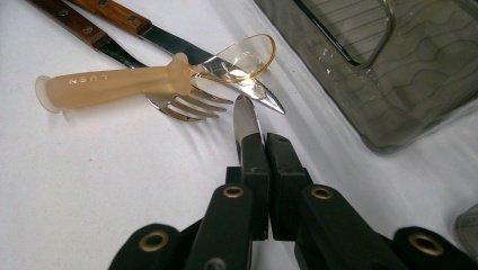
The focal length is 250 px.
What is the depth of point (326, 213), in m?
0.061
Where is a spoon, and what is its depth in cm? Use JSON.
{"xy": [77, 90], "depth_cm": 13.0}
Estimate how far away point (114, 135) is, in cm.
13.4
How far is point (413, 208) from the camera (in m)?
0.114
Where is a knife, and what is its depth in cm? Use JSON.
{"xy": [140, 29], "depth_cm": 15.9}
